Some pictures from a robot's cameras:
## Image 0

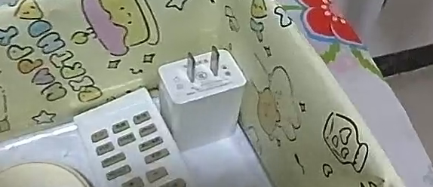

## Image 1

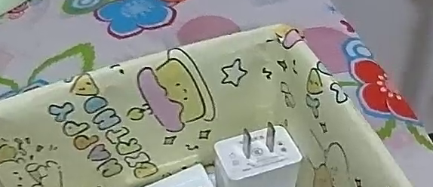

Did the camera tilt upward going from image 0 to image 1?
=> Yes.
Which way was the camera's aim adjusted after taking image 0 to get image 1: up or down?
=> Up.
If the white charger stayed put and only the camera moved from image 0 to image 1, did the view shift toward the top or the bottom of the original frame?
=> The top.
